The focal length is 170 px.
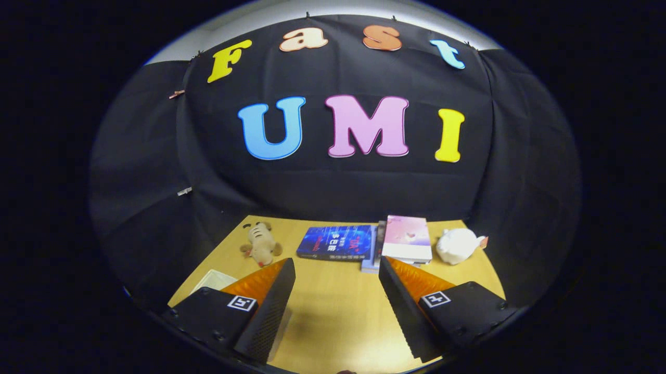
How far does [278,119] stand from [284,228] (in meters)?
0.59

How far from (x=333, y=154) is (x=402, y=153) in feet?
0.99

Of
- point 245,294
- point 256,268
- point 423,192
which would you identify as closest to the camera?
point 245,294

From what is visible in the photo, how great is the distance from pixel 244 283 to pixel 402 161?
743 millimetres

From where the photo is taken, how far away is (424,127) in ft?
2.04

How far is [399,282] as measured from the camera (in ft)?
0.32

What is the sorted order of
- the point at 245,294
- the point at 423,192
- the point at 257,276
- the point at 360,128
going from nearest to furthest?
the point at 245,294 → the point at 257,276 → the point at 360,128 → the point at 423,192

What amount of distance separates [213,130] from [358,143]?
81.9 cm

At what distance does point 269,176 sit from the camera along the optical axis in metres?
0.82

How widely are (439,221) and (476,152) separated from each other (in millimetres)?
470

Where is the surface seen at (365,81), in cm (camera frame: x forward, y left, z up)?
(56.3, -11.8, 54.0)

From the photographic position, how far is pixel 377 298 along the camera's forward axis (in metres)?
0.40

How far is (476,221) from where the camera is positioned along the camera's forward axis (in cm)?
74.9

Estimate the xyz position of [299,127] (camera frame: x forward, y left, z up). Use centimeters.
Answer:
(68.1, 16.6, 33.5)

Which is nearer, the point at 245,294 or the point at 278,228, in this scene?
the point at 245,294

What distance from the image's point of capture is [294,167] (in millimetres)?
777

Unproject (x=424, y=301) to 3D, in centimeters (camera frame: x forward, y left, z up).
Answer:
(6.4, -4.7, -6.6)

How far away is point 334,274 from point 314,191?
46.3 centimetres

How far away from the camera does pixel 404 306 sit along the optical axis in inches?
2.91

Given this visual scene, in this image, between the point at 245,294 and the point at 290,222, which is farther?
the point at 290,222

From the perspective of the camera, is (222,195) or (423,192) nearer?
(423,192)

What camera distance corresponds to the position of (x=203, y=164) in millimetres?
821

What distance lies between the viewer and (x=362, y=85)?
1.878ft
